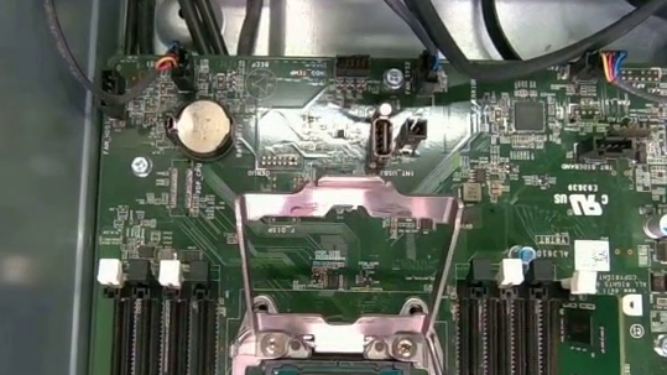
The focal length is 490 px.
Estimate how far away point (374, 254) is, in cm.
18.1
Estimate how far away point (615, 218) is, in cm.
18.2
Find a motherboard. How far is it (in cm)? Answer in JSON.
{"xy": [520, 223], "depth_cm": 18.2}
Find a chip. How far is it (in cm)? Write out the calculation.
Pixel: (529, 112)
Opposite edges: (514, 116), (545, 116)
Apparent size = 545 - 514 = 31 px
True size: about 1.2 cm
Distance = focal length * true size / apparent size = 490 * 1.2 / 31 = 19.0 cm
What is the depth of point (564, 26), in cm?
20.3
